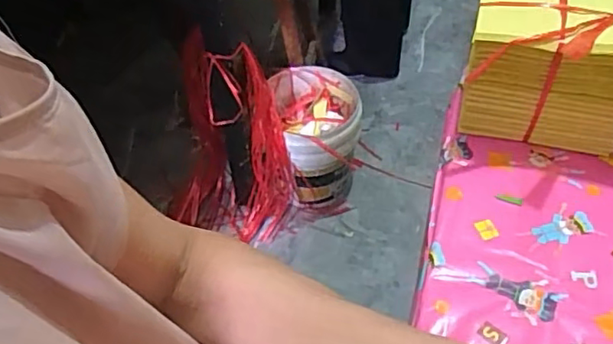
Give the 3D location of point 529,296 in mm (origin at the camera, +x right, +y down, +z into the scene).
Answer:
(196, 108, 531)

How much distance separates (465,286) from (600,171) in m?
0.200

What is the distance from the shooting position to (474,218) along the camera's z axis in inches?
23.09

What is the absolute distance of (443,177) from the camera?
0.624m

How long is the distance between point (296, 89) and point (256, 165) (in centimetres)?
22.2

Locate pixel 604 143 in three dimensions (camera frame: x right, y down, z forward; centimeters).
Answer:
(30.5, -2.9, 60.9)

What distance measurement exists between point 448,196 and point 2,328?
456mm

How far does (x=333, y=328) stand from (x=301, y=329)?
0.018m

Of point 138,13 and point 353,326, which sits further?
point 138,13

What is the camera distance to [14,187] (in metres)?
0.236

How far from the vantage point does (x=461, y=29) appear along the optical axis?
191.6 centimetres

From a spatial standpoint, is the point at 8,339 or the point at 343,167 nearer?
the point at 8,339

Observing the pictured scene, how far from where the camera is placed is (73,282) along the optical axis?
0.845 ft

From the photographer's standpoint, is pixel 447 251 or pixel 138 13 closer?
pixel 447 251

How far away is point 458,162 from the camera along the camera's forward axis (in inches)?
24.74

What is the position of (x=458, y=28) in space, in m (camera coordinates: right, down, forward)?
(0.496, -0.467, 1.922)

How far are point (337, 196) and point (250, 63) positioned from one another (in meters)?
0.413

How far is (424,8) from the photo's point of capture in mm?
1996

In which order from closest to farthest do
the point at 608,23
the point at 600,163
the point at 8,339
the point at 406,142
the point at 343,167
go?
the point at 8,339 → the point at 608,23 → the point at 600,163 → the point at 343,167 → the point at 406,142

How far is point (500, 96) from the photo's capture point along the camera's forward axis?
603mm

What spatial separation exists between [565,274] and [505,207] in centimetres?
8.4

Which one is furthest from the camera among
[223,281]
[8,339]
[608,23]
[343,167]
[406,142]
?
[406,142]

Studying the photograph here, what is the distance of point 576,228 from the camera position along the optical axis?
0.571m
